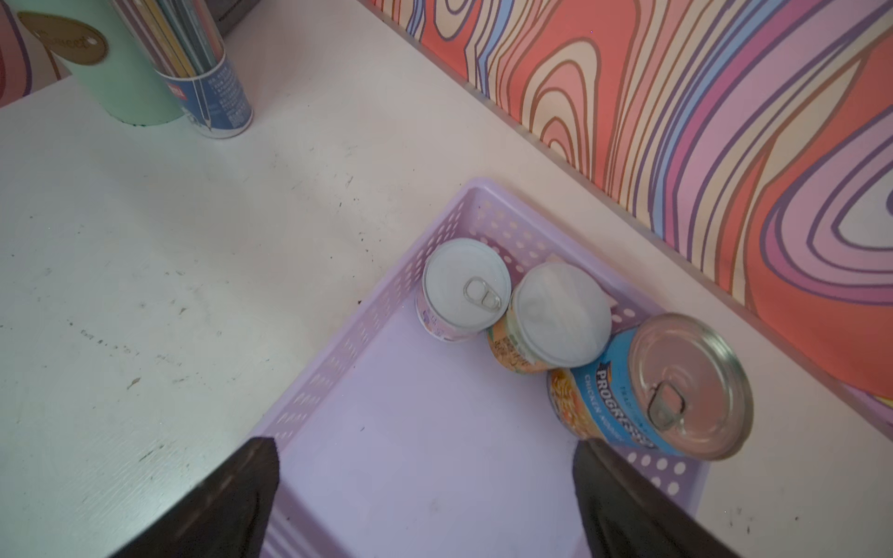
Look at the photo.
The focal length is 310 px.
Left of the end effector or right of it, where's the pastel can at <465, 290>? Tell me briefly.

Going by the photo, right.

In the left-right direction, how far is the yellow can at <560, 315> from the fingers? Tell me briefly.

3.7 inches to the right, more or less.

Find the left/right offset of the taller blue can at <677, 386> relative to the tips of the gripper. Tell me briefly.

6.3 inches to the right, more or less.

what's the forward distance to the taller blue can at <677, 386> from the fingertips along the tool axis
Tell me briefly.

About 3.7 inches.

